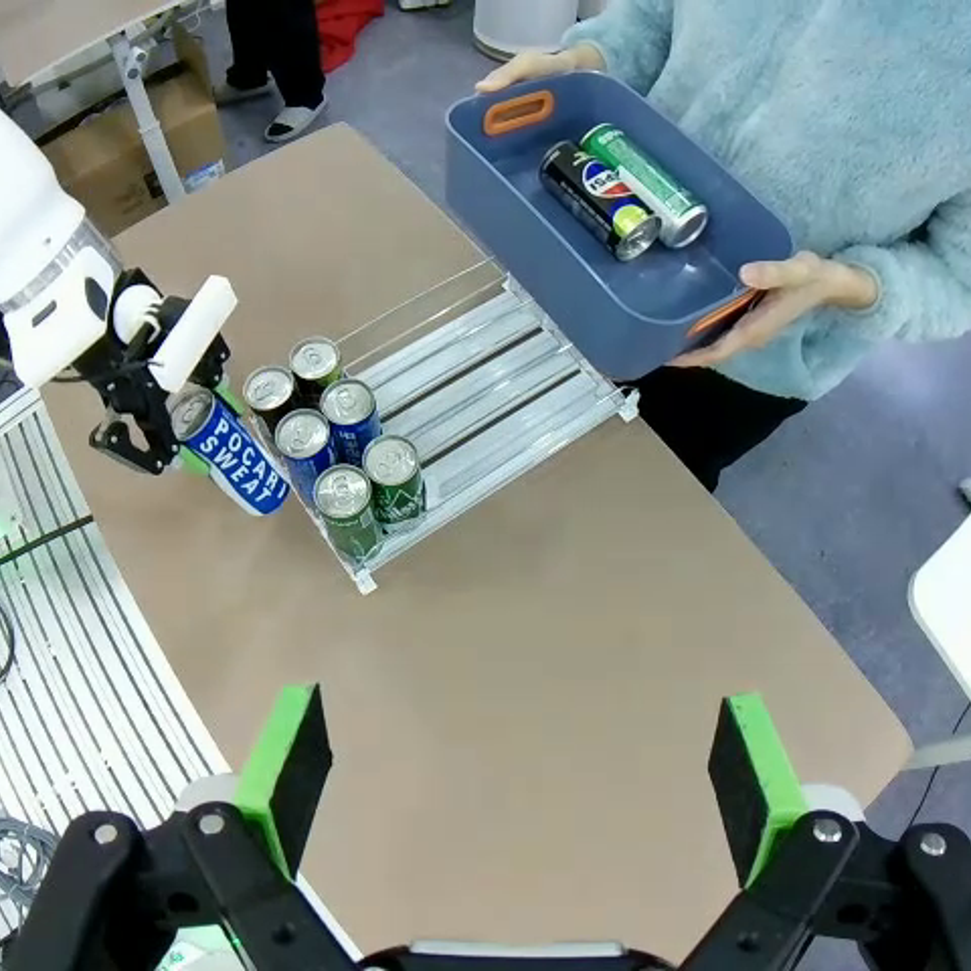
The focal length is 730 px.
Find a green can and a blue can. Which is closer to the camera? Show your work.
Green can: at (391, 460), depth: about 65.0 cm
Blue can: at (247, 474), depth: about 58.6 cm
Depths: 58.6 < 65.0
Closer: blue can
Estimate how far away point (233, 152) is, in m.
2.17
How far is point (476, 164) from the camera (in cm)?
59.0
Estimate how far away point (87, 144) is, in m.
1.69
